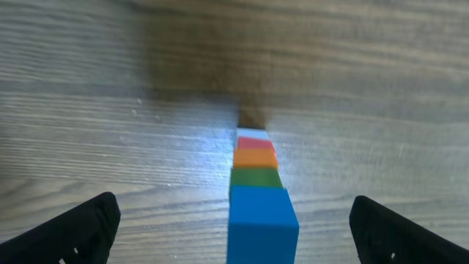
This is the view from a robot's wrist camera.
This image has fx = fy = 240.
Which side would I find the blue cube on relative to my fingers, left or right?
Answer:
right
